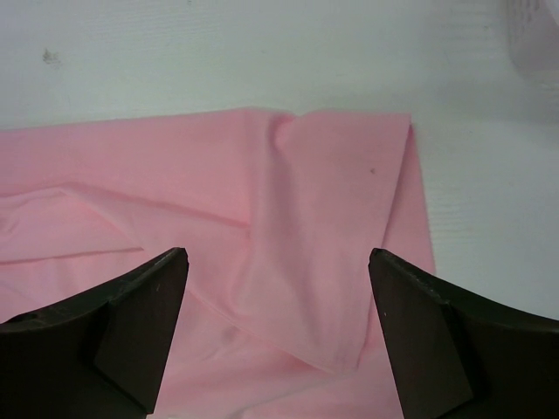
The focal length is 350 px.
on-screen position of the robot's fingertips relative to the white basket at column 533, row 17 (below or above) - below
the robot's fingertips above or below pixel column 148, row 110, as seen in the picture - below
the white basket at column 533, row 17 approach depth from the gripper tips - 6.2 inches
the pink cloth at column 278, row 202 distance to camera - 11.0 inches
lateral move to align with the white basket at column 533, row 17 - 6.5 inches right
